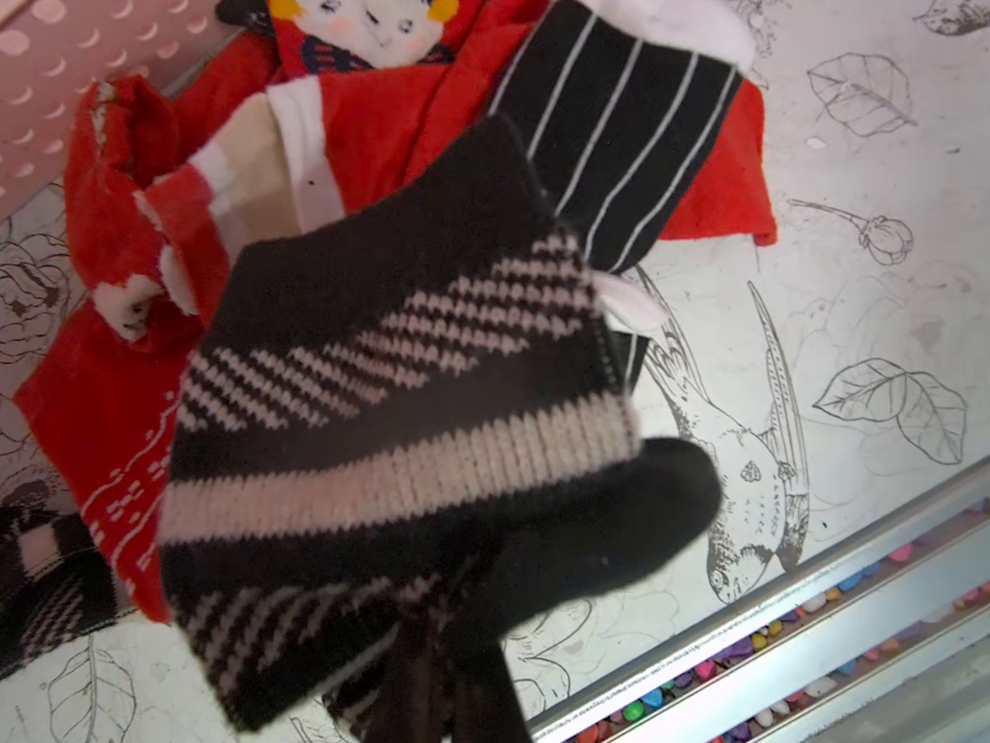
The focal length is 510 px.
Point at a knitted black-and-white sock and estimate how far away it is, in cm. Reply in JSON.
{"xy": [618, 89], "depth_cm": 15.9}
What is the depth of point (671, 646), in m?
0.224
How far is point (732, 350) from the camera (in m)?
0.223
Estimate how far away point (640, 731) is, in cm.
22.4
